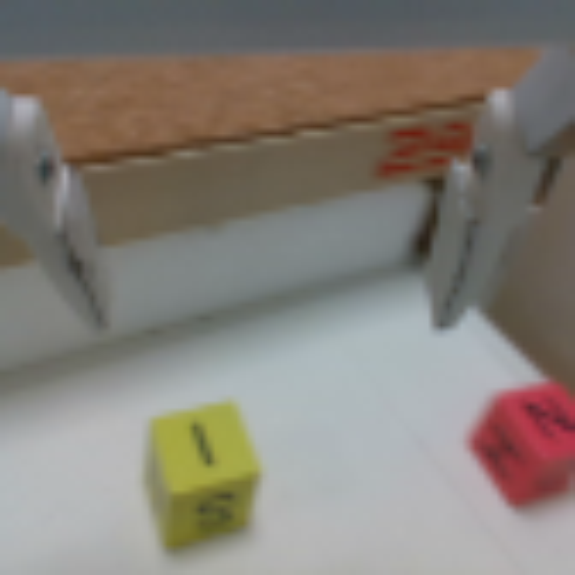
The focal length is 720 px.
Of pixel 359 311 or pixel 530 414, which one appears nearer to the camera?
pixel 530 414

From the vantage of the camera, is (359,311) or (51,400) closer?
(51,400)

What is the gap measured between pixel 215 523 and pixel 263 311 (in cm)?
12.5

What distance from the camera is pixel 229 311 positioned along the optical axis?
0.36m

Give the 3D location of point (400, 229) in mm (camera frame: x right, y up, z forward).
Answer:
(59, 33, 398)

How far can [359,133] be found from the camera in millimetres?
308

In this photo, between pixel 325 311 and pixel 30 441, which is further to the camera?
pixel 325 311

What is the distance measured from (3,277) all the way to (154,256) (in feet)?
0.21

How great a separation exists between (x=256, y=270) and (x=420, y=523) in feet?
0.46

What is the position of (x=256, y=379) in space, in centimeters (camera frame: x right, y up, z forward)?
(-1.8, -4.3, 33.6)

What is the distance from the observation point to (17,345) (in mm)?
300

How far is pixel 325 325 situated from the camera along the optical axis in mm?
371

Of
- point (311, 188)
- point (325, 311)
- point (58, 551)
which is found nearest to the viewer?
point (58, 551)

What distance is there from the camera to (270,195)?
307 mm

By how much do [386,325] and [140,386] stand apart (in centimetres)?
13.3

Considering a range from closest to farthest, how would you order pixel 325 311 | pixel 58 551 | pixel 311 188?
pixel 58 551 → pixel 311 188 → pixel 325 311

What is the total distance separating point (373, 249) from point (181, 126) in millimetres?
154

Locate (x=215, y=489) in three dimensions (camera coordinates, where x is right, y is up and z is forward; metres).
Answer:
(-0.028, -0.071, 0.255)

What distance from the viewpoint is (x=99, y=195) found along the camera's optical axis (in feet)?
0.86

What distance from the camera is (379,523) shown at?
0.29m

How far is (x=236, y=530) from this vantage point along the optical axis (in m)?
0.28

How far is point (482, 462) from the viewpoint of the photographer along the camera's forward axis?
0.32 metres

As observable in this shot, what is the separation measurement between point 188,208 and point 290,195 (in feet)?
0.16
